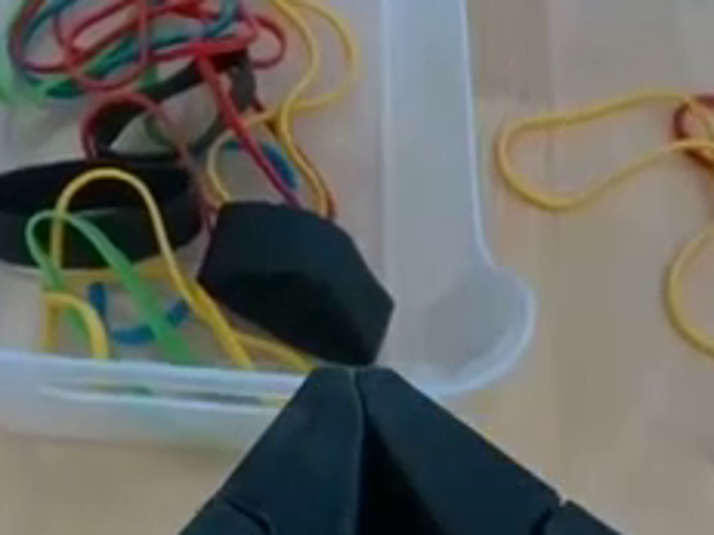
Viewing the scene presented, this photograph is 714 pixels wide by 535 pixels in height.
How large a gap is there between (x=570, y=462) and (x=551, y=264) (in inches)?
2.39

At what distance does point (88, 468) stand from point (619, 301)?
16.5cm

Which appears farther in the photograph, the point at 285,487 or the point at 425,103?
the point at 425,103

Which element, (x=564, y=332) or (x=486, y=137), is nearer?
(x=564, y=332)

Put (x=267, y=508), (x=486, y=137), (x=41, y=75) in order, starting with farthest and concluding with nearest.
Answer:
(x=486, y=137) > (x=41, y=75) > (x=267, y=508)

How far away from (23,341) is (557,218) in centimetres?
16.7

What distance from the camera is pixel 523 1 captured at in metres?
0.357

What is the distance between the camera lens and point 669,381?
30.6 centimetres

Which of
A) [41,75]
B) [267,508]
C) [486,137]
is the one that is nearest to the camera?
[267,508]

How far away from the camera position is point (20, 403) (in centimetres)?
24.4

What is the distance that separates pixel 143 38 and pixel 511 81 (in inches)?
4.86

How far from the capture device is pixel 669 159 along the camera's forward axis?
341 mm

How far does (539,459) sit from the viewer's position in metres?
0.286

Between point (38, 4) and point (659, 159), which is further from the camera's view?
point (659, 159)

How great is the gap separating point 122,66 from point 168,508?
13.4 centimetres

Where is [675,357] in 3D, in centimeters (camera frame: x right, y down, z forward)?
(9.2, 2.6, 31.0)

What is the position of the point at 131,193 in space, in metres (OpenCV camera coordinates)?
(-0.060, -0.019, 0.258)

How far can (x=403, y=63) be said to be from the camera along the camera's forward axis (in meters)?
0.335

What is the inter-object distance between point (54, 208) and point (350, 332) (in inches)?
3.34

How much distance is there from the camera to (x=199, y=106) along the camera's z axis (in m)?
0.291

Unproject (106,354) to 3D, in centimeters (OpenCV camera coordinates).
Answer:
(-6.8, 2.3, 26.5)

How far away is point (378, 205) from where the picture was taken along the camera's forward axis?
1.011 ft

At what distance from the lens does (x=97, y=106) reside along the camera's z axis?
27.7cm
